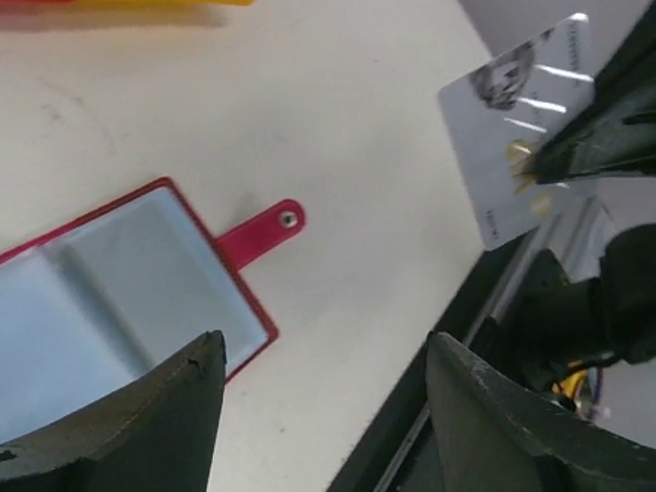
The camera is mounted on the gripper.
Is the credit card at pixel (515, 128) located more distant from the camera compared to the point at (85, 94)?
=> no
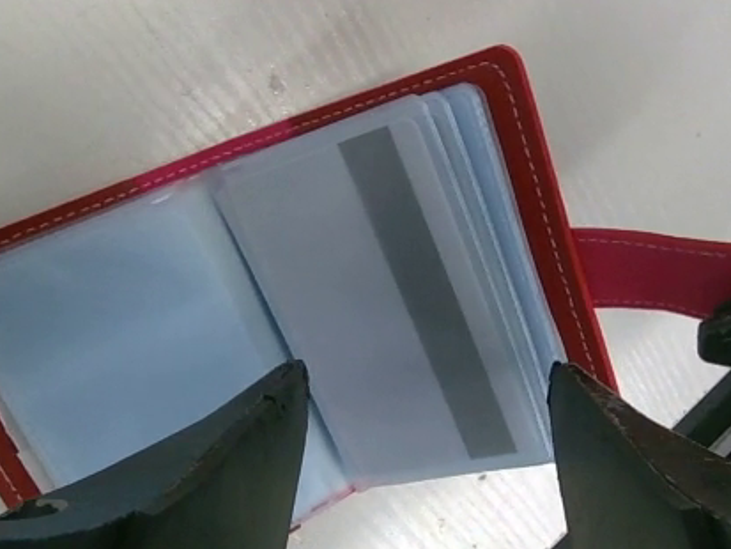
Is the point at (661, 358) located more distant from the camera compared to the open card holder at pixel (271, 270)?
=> yes
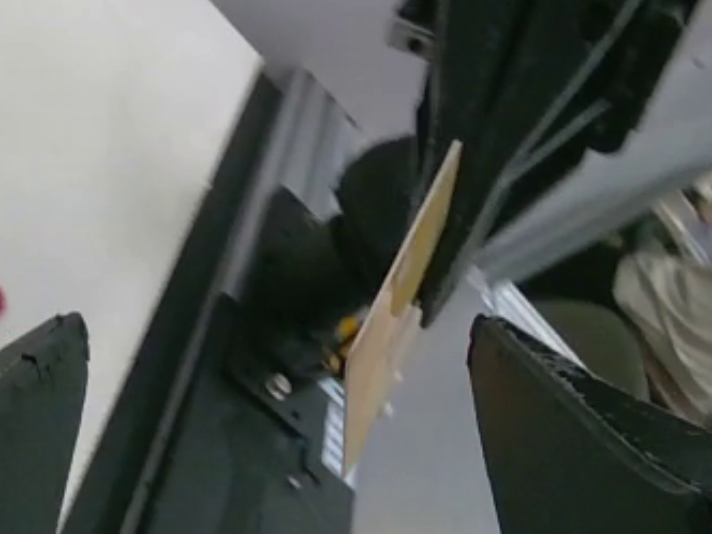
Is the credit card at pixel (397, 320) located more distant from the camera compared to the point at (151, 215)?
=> no
